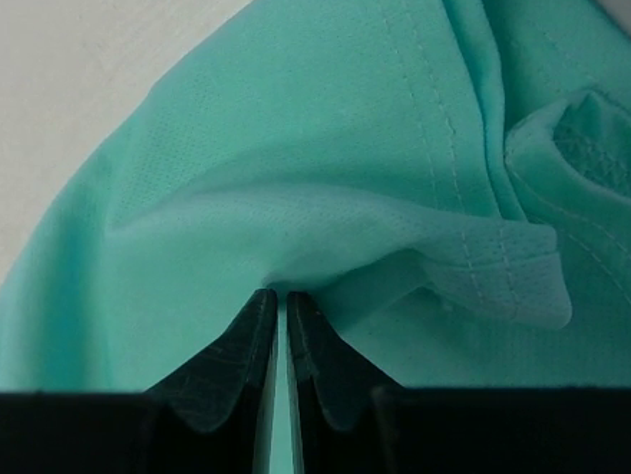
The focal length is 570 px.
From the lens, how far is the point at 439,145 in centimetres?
14.0

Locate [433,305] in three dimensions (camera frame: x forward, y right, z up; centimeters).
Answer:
(15.0, 3.1, -1.8)

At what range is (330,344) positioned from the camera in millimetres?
103

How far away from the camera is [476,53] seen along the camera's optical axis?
13.2 centimetres

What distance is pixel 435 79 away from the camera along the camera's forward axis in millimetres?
136

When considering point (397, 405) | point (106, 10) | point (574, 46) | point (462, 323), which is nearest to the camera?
point (397, 405)

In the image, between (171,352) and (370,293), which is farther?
(171,352)

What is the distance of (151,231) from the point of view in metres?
0.175

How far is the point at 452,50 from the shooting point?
13.3 centimetres

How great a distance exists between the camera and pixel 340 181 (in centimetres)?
15.2

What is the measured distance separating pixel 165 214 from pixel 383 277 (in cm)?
7.0

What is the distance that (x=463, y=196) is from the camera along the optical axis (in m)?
0.141

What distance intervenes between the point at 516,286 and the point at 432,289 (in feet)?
0.068

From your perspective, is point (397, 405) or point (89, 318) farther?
point (89, 318)

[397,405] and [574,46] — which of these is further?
[574,46]

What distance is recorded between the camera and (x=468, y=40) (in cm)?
13.3

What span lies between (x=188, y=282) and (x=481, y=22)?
0.364 feet

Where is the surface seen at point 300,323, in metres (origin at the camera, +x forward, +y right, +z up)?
(0.117, -0.003, -0.018)

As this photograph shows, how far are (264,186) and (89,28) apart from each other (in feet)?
0.286

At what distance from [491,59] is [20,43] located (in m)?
0.166

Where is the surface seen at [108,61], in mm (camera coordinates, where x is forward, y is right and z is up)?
(183, -69, 59)

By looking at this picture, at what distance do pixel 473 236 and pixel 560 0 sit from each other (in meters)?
0.055

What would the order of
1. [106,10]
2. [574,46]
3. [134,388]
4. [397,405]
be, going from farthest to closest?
[134,388] > [106,10] > [574,46] > [397,405]
